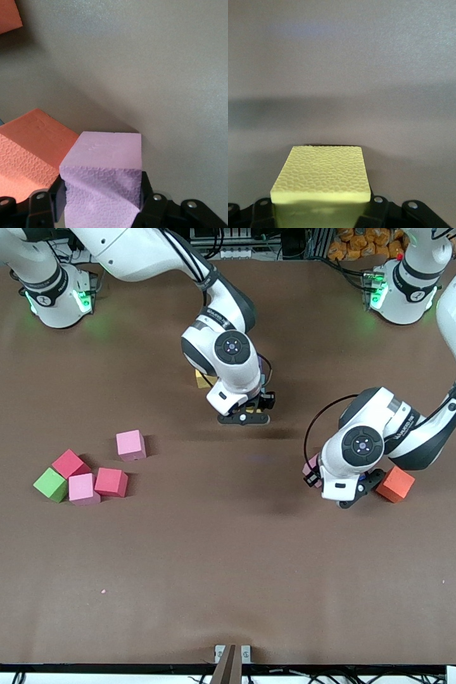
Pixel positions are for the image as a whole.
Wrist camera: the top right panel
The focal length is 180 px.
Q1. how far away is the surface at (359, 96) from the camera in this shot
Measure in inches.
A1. 6.3 in

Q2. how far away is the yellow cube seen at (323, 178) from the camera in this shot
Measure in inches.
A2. 4.6 in

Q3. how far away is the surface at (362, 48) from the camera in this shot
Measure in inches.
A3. 5.9 in

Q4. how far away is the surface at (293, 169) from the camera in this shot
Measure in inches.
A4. 4.9 in

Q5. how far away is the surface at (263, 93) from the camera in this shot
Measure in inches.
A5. 6.6 in

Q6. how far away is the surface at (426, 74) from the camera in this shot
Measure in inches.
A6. 5.9 in

